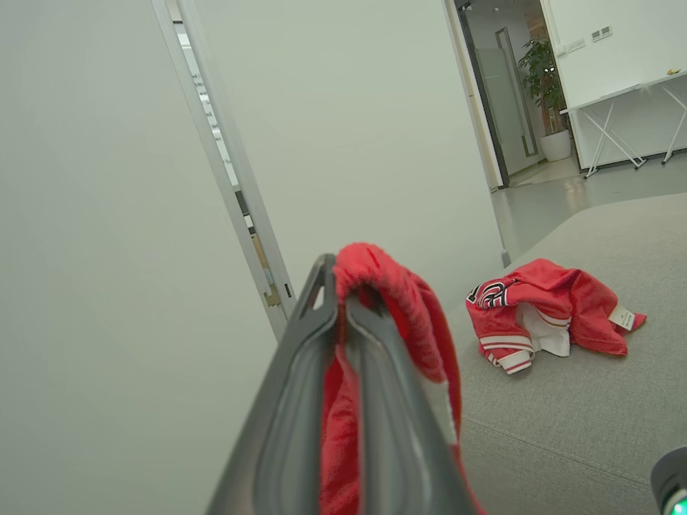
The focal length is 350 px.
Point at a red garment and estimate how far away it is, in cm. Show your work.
Pixel: (573, 301)
Edge pixels: (473, 324), (617, 301)
Size in pixels = √((617 − 473)² + (324 − 301)²) = 146 px
True size ≈ 18.5 cm
Depth = focal length × true size ÷ size in pixels = 350 × 18.5 ÷ 146 = 44.3 cm
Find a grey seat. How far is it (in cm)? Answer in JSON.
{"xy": [573, 423], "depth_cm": 38.2}
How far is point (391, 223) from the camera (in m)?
1.032
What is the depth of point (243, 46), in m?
0.798
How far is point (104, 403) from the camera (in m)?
0.605
